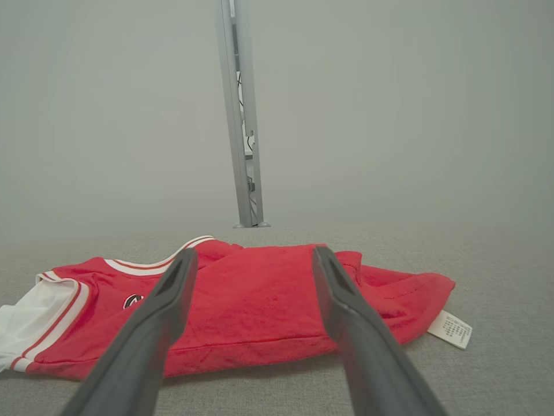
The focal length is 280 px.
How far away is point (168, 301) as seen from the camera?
74mm

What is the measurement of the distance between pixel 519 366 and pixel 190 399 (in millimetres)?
254

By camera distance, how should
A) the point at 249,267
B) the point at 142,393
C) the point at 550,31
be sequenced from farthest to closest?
the point at 550,31
the point at 249,267
the point at 142,393

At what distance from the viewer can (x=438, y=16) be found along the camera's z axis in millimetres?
640

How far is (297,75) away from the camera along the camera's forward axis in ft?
2.278

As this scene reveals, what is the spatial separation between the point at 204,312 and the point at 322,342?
0.096 meters

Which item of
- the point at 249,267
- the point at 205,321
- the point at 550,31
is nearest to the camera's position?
the point at 205,321

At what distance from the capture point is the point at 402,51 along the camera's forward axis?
0.666 m

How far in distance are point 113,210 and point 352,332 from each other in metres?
0.911

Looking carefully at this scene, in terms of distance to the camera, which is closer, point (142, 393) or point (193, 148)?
point (142, 393)

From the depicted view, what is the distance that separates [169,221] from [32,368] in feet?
2.124

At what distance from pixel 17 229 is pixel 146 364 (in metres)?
1.154

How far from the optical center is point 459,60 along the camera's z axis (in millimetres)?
666

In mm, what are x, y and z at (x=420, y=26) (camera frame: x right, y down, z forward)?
(300, -381, 648)

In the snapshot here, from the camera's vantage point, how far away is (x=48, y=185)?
80.1cm

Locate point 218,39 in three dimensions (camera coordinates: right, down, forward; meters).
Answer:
(-0.135, -0.386, 0.672)

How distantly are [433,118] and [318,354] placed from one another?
2.225 feet

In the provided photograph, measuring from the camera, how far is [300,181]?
0.783 m

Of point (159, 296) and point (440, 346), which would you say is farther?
point (440, 346)

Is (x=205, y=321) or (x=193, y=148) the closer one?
(x=205, y=321)

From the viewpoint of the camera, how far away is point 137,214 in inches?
32.52

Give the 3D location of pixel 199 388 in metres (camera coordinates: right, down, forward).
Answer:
(-0.059, 0.139, 0.205)

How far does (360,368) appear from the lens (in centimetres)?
6.5
